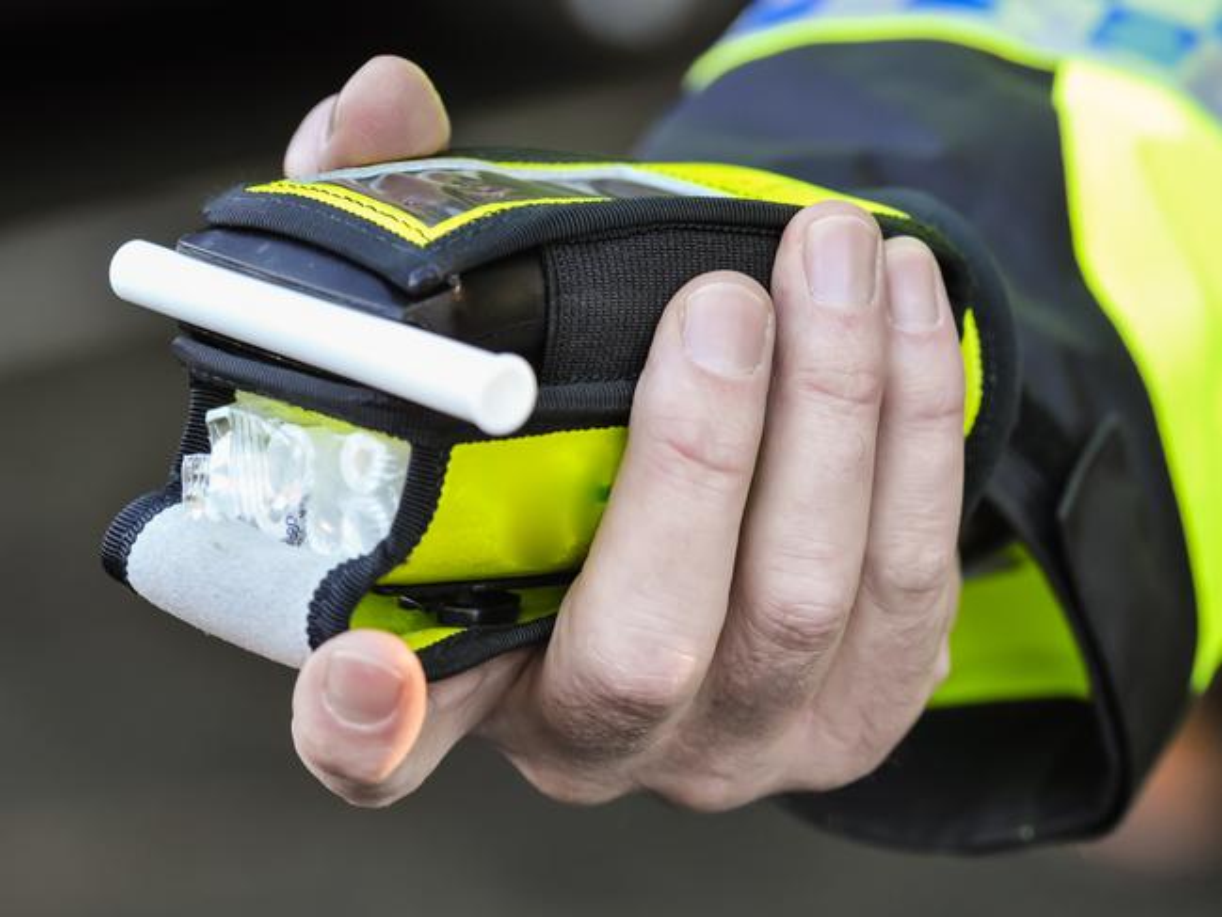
**Question:** Is the white mouthpiece tube small enough across to fit a 2.1 centimetres opening?
**Answer:** Yes

**Question:** Could you estimate how far the white mouthpiece tube is from the camera? Use a full sentence.
**Answer:** In this image, the depth of the white mouthpiece tube is roughly 40.8 centimetres.

